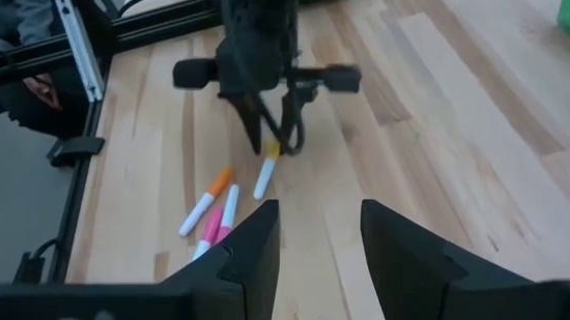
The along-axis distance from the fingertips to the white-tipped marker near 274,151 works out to 26.8 centimeters.
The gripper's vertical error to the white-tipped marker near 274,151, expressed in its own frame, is 7.9 centimeters down.
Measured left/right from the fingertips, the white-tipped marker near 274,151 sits 2.8 centimeters to the left.
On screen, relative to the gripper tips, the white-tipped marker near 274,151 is higher.
